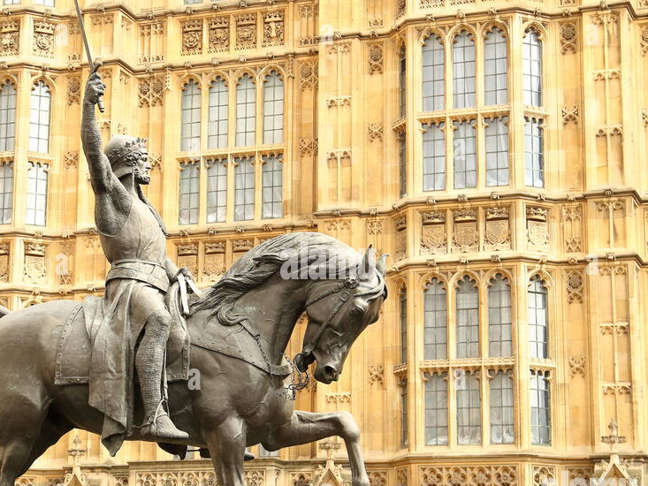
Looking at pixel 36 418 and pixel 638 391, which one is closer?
pixel 36 418

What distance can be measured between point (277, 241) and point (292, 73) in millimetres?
19113

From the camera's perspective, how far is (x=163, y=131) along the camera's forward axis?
2938 cm

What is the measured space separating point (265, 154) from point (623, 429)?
964 centimetres

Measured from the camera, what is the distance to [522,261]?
2536 centimetres

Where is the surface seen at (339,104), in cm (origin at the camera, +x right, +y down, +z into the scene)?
(33, -285, 2779)

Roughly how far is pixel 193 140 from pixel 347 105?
12.3ft

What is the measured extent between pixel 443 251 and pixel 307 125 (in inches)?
180

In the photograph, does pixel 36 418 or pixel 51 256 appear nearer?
pixel 36 418

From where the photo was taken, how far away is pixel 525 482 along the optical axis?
950 inches

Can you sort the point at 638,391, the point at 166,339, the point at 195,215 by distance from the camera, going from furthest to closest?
the point at 195,215 → the point at 638,391 → the point at 166,339

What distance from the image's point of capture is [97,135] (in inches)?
411

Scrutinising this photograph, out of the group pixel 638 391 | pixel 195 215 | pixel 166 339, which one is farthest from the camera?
pixel 195 215

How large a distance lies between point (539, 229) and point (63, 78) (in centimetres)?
1118

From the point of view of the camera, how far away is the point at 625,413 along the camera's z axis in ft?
80.8

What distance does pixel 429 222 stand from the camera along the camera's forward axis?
26.3 metres

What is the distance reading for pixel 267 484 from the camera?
25.6m

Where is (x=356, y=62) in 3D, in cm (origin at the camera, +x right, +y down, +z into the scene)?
(68, -374, 2797)

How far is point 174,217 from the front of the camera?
95.1 feet

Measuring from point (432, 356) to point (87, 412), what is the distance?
16.0 m

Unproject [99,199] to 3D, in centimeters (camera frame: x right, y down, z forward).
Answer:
(-173, -34, 1037)

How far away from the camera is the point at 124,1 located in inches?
1181

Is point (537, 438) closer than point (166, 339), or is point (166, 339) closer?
point (166, 339)
